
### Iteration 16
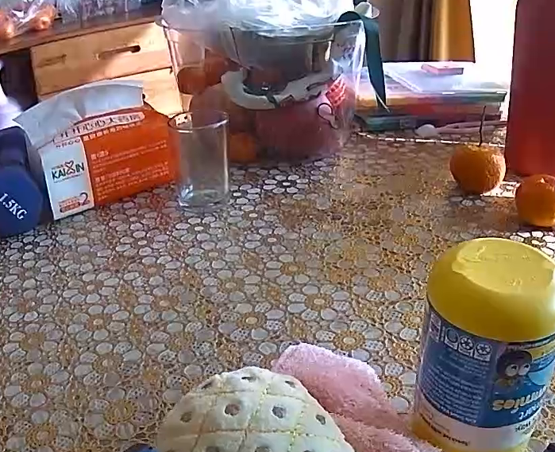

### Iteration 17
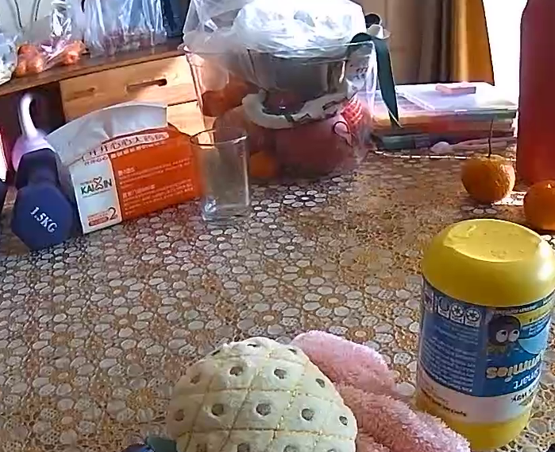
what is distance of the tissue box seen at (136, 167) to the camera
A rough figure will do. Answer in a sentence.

Judging by eye, the tissue box seen at (136, 167) is 56 cm from the camera.

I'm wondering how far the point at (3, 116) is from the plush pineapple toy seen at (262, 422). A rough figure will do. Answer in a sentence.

The vector from the plush pineapple toy seen at (262, 422) to the point at (3, 116) has a length of 173 cm.

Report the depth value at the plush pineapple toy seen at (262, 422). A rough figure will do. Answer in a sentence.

Seen from the camera, the plush pineapple toy seen at (262, 422) lies at a depth of 21 cm.

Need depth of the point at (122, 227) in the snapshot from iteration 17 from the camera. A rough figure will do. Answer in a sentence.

The point at (122, 227) in the snapshot from iteration 17 lies at roughly 57 cm from the camera.

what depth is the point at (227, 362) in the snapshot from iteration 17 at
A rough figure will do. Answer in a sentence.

Relative to the camera, the point at (227, 362) in the snapshot from iteration 17 sits at a depth of 23 cm.

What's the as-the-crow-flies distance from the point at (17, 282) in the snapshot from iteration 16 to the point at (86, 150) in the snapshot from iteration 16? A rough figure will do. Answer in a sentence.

The direct distance between the point at (17, 282) in the snapshot from iteration 16 and the point at (86, 150) in the snapshot from iteration 16 works out to 13 cm.

